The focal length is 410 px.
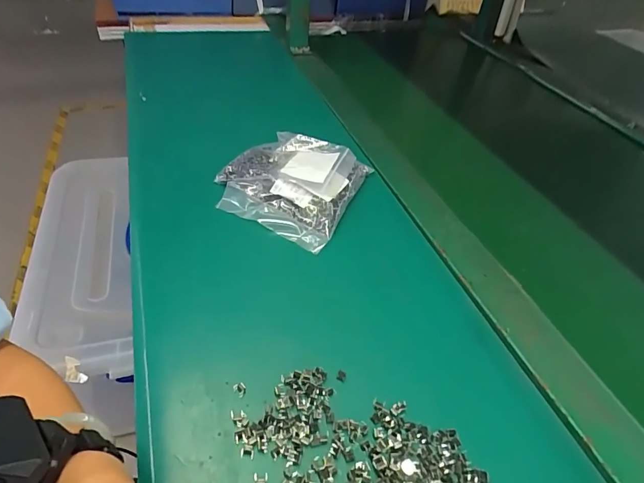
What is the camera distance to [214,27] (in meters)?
0.841

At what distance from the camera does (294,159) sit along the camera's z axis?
18.28 inches

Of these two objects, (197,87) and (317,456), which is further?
(197,87)

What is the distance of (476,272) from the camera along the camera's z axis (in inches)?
16.91

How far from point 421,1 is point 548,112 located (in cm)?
44.9

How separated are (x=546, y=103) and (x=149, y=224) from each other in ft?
3.975

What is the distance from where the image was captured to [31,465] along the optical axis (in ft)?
0.607

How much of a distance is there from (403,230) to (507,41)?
0.724 m

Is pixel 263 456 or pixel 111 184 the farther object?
pixel 111 184

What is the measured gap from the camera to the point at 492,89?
1.050m

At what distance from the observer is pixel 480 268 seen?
428mm

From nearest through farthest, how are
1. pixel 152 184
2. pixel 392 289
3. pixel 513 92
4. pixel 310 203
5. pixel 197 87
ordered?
pixel 310 203, pixel 392 289, pixel 197 87, pixel 513 92, pixel 152 184

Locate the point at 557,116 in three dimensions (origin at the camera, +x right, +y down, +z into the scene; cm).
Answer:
(61.0, -32.7, 110.7)

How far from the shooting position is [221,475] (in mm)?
257

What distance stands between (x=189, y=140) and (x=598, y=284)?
958 millimetres

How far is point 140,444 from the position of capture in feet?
0.920

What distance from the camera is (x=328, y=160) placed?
1.572 ft

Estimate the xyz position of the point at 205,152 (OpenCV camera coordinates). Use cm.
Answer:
(-34.6, -26.3, 117.3)

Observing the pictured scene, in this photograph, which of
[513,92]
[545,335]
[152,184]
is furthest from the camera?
[152,184]

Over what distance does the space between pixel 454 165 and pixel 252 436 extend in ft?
3.637

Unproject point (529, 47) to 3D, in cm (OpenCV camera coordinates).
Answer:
(47.0, -44.3, 96.3)

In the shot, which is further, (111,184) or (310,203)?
(111,184)

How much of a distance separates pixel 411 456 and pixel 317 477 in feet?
0.218
